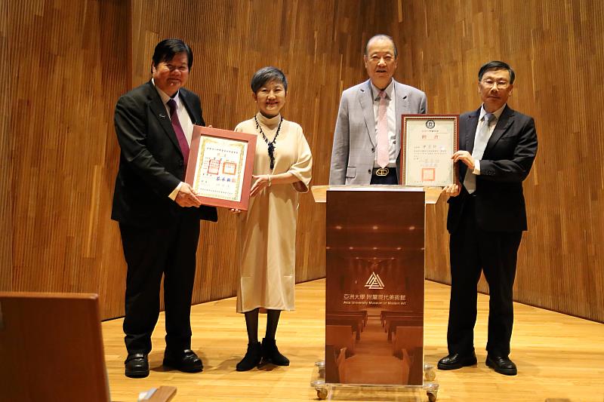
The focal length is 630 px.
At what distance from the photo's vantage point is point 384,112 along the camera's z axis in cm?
311

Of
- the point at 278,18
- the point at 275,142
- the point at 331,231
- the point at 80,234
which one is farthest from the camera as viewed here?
the point at 278,18

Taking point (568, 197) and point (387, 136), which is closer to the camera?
point (387, 136)

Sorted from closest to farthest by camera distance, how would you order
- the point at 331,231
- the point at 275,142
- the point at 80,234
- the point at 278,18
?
the point at 331,231, the point at 275,142, the point at 80,234, the point at 278,18

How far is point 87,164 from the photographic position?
3787 mm

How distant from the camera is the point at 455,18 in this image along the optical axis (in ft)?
17.7

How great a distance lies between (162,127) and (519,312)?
2.93m

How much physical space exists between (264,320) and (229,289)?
2.97 ft

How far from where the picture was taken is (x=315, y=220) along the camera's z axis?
5.74 m

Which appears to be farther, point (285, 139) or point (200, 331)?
point (200, 331)

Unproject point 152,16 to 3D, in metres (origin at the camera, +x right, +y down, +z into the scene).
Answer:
(-0.98, -1.21, 4.10)

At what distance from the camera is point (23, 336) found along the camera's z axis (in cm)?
107

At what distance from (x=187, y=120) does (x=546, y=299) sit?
302cm

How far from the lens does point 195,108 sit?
3.13 metres

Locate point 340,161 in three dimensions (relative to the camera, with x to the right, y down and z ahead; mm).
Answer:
(192, -201, 3150)

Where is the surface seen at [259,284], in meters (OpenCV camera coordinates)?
(-0.21, 0.40, 3.02)

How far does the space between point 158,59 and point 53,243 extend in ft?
4.60

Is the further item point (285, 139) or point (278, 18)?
point (278, 18)

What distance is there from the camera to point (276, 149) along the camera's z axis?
9.93ft

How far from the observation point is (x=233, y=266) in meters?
4.90

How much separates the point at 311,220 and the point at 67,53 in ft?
8.89

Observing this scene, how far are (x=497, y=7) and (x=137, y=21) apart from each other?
277cm

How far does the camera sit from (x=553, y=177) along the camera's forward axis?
14.8 ft
